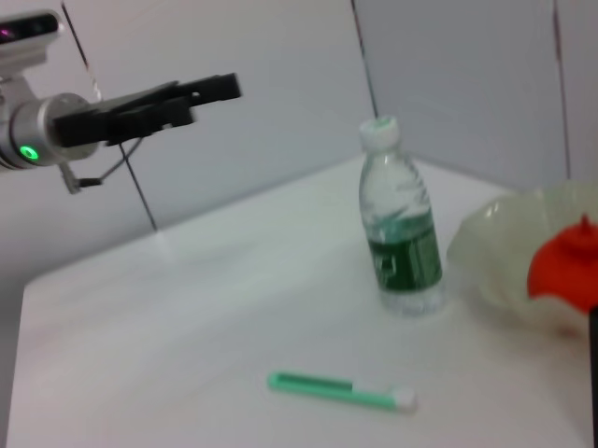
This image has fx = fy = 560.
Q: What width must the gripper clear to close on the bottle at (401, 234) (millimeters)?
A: My estimate is 60 mm.
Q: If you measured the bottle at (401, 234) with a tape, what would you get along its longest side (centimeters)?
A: It measures roughly 17.6 cm.
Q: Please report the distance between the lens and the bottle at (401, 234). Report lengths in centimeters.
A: Maybe 47.0 cm.
